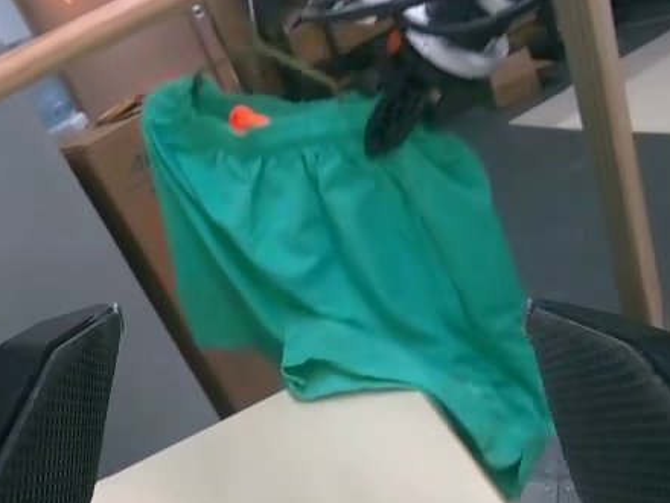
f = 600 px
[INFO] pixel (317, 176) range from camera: 0.475 m
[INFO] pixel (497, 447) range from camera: 0.436 m
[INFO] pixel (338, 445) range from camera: 0.433 m
